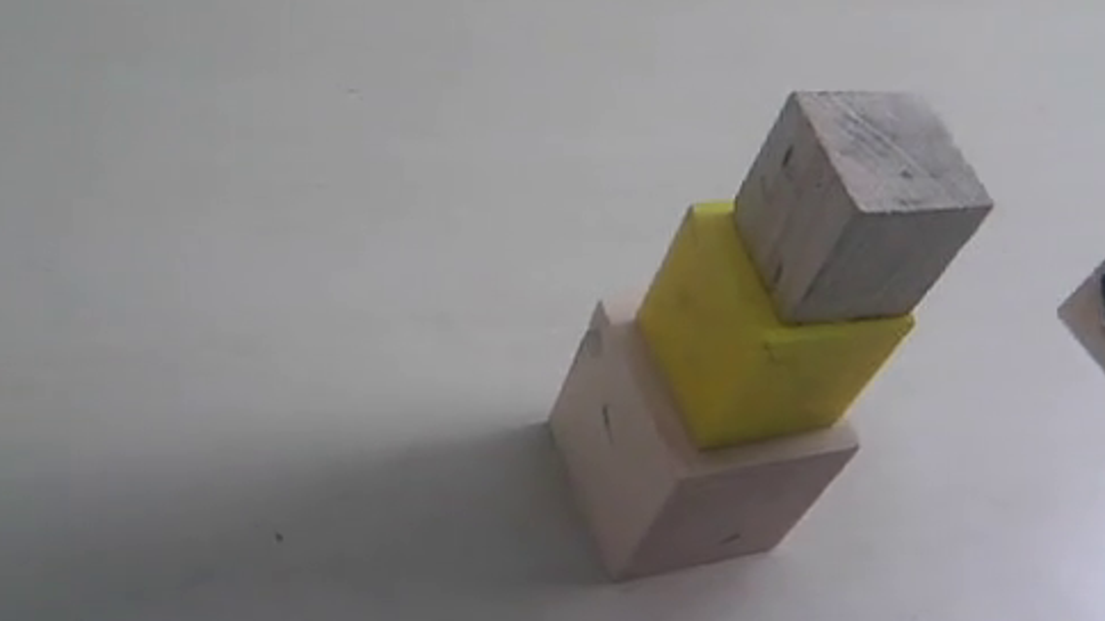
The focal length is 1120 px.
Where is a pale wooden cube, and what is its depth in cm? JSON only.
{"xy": [667, 503], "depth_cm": 39.6}
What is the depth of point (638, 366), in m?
0.404
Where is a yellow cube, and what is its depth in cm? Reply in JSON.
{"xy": [752, 377], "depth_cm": 36.1}
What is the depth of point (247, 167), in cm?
51.3
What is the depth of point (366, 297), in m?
0.489
